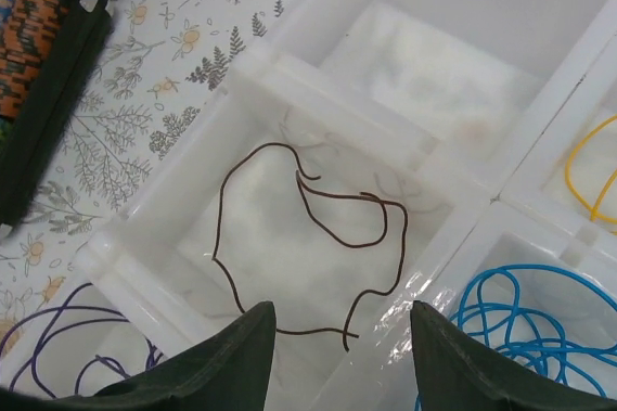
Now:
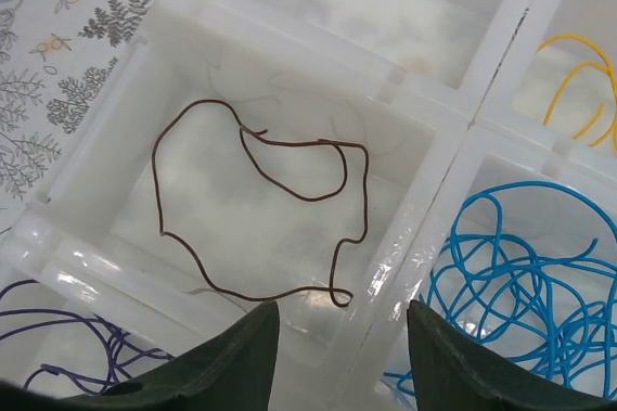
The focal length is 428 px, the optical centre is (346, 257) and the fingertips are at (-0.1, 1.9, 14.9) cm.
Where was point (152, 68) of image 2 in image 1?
[229, 114]
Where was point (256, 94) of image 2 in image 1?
[318, 144]
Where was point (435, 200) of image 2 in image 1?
[444, 269]
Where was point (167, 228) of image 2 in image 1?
[218, 254]
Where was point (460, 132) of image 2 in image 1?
[481, 206]
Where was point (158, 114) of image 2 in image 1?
[232, 152]
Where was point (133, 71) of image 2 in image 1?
[213, 116]
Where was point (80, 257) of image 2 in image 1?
[132, 273]
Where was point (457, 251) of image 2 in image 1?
[482, 318]
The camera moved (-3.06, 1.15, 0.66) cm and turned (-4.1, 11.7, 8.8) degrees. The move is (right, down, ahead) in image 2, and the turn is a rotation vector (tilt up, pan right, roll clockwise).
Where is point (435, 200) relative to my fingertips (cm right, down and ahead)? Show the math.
Same point in image 1: (444, 269)
Lens distortion: small
Corrected for the turn = (444, 269) rotated by (4.1, -11.7, -8.8) degrees = (354, 230)
Shift in x = 354 - 435 = -81 px
Pixels from centre = 354 - 346 = 8 px
Depth = (focal length * move right - pixels from centre * move ahead) / shift = (428 * (-3.06) - 8 * 0.66) / (-81) = (-1309.68 - 5.28) / (-81) = -1314.96 / (-81) = 16.2 cm
Right of the camera = (x - centre x) * depth / focal length = (435 - 346) * 16.2 / 428 = 3.4 cm
Down from the camera = (y - centre y) * depth / focal length = (200 - 257) * 16.2 / 428 = -2.2 cm
From the fingertips = (right, down, depth) - fingertips = (3.4, -2.2, 16.2) - (-0.1, 1.9, 14.9) = (3.5, -4.1, 1.3) cm
If I closed now, would that point be between the fingertips? no
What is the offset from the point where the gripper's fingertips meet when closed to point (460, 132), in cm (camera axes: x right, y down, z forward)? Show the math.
Same point in image 1: (481, 206)
Lens distortion: small
Corrected for the turn = (481, 206) rotated by (4.1, -11.7, -8.8) degrees = (380, 164)
Shift in x = 380 - 460 = -80 px
Pixels from centre = 380 - 346 = 34 px
Depth = (focal length * move right - pixels from centre * move ahead) / shift = (428 * (-3.06) - 34 * 0.66) / (-80) = (-1309.68 - 22.44) / (-80) = -1332.12 / (-80) = 16.7 cm
Right of the camera = (x - centre x) * depth / focal length = (460 - 346) * 16.7 / 428 = 4.4 cm
Down from the camera = (y - centre y) * depth / focal length = (132 - 257) * 16.7 / 428 = -4.9 cm
From the fingertips = (right, down, depth) - fingertips = (4.4, -4.9, 16.7) - (-0.1, 1.9, 14.9) = (4.5, -6.8, 1.8) cm
If I closed now, would that point be between the fingertips? no
